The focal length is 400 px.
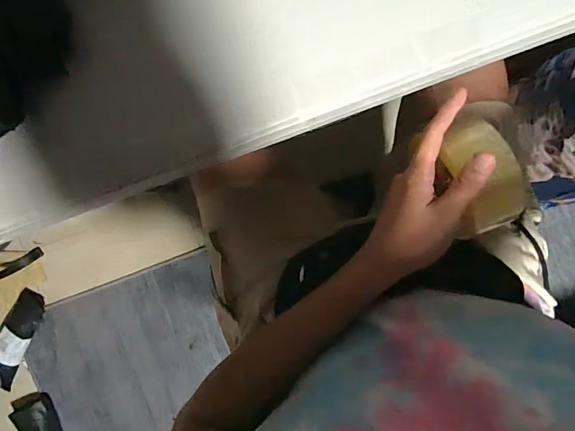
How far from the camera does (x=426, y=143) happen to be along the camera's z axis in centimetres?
36.5

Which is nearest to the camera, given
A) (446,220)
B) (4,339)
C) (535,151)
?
(446,220)

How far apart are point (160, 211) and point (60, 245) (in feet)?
1.041

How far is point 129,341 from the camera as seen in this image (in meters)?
1.148

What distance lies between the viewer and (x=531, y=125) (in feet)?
2.751

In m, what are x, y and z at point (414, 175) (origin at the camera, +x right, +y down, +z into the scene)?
(0.109, -0.035, 0.366)

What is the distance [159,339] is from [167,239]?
0.948 ft

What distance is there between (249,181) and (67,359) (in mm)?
959

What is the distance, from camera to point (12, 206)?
36.3 cm

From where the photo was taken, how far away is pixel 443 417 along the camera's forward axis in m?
0.270

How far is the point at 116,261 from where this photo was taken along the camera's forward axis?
1.149 metres

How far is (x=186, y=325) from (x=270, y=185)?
2.286ft

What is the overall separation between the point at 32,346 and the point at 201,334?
0.503 m

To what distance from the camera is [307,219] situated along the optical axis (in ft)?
1.941

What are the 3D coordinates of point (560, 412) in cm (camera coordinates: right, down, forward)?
(15.1, 11.1, 24.3)

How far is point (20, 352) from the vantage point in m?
1.095

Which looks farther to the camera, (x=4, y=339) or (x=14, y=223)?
(x=4, y=339)

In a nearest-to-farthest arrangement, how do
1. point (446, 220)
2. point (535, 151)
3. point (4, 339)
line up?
point (446, 220) < point (535, 151) < point (4, 339)

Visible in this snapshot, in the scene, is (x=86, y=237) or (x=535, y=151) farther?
(x=86, y=237)

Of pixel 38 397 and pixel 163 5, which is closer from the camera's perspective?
pixel 163 5

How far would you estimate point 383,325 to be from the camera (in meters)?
0.370

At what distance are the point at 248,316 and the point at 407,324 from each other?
229 millimetres

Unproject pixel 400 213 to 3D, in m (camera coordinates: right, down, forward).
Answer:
(0.097, -0.002, 0.366)
